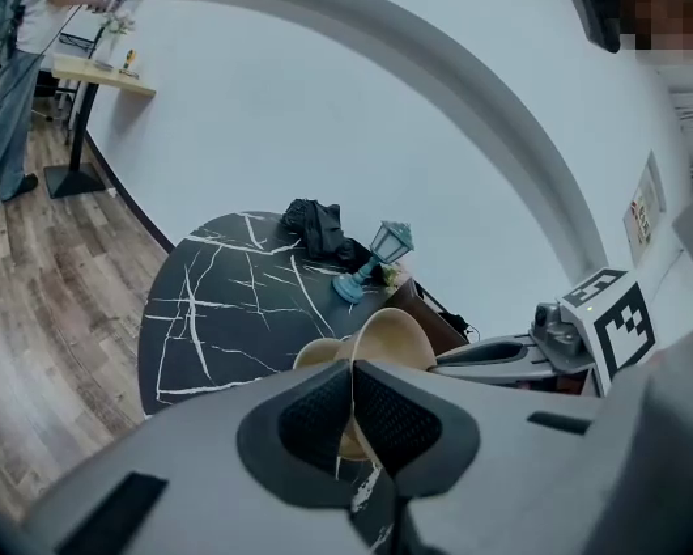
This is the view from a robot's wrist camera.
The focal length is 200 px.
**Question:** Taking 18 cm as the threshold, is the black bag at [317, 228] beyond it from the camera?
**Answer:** yes

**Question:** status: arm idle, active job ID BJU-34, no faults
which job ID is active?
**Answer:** BJU-34

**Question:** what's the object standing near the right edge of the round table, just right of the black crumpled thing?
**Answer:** It's a small teal lantern-style lamp.

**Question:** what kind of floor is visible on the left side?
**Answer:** It's a wood-plank style floor.

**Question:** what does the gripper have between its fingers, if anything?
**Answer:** It looks to be holding or touching a tan, bowl-like object at its fingertips.

